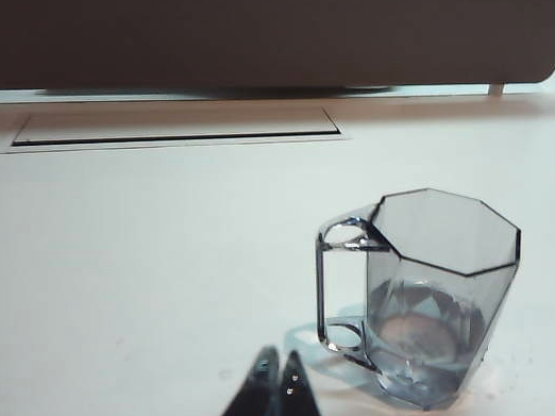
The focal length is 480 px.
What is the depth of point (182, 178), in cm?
49.8
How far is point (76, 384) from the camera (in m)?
0.28
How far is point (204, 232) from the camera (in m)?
0.41
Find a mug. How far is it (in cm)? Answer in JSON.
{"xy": [416, 317], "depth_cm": 24.3}
